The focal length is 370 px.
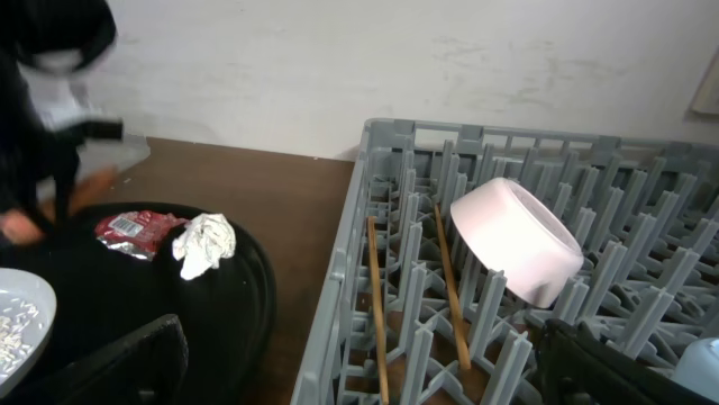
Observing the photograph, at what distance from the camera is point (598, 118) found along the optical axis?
53.7 cm

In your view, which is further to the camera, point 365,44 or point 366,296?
point 365,44

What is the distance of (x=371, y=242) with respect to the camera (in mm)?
403

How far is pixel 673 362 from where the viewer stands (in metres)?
0.287

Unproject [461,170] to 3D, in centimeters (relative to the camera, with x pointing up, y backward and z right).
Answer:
(4.5, -53.4, 15.4)

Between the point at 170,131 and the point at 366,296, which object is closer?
the point at 366,296

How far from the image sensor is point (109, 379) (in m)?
0.067

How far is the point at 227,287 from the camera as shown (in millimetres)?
359

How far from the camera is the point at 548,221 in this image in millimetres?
322

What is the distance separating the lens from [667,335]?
1.011ft

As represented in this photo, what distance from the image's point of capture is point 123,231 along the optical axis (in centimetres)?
40.3

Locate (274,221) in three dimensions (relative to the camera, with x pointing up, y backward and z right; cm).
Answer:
(-2.6, -47.5, -10.6)

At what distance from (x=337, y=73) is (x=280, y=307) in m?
0.395

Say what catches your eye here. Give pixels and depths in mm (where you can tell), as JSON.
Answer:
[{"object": "white-pink bowl", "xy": [517, 241], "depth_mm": 277}, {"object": "rack", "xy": [371, 203]}, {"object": "chopsticks", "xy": [376, 304], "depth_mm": 315}, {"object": "white tissue", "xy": [205, 244], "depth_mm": 375}]

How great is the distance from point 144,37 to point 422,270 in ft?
2.125

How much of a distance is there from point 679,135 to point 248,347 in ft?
2.096

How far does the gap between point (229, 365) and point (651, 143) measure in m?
0.582

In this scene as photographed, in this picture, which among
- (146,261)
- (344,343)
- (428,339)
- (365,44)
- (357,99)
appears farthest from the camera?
(357,99)
